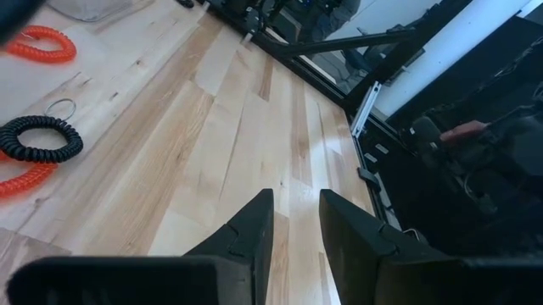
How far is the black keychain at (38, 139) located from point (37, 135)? approx. 0.3 centimeters
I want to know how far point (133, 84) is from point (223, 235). approx. 29.7 centimeters
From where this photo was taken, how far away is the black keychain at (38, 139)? approx. 20.7 centimeters
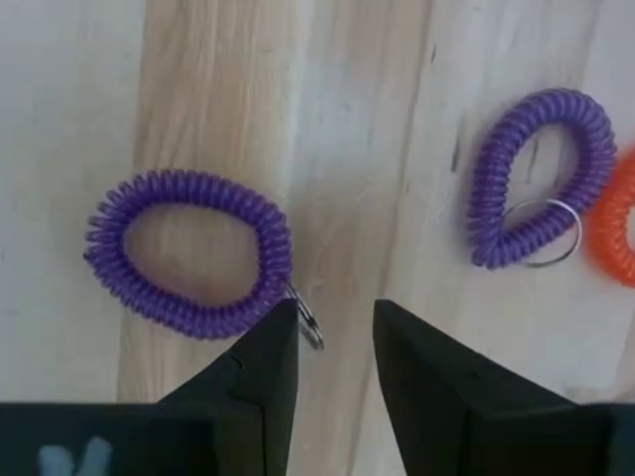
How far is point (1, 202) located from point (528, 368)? approx. 17.4 centimeters
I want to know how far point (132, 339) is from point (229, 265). approx. 3.6 centimeters
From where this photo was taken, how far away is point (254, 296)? approx. 12.4 centimeters
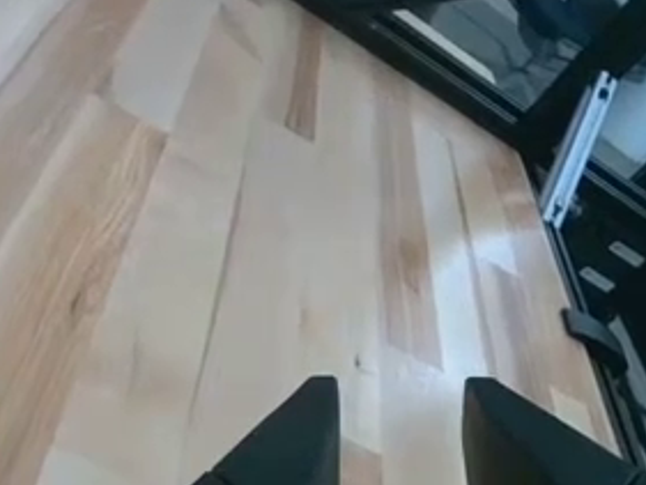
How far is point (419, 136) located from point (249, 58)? approx. 16.3 centimeters
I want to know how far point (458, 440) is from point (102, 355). approx. 18.2 centimeters
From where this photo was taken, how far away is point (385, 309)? approx. 40.7 centimeters
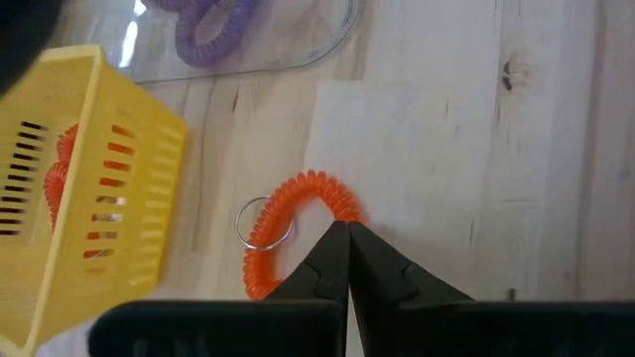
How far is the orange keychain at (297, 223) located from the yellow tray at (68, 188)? approx. 8.3 centimeters
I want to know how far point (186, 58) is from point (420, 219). approx. 14.3 centimeters
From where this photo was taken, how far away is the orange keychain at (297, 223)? approx. 13.4 centimeters
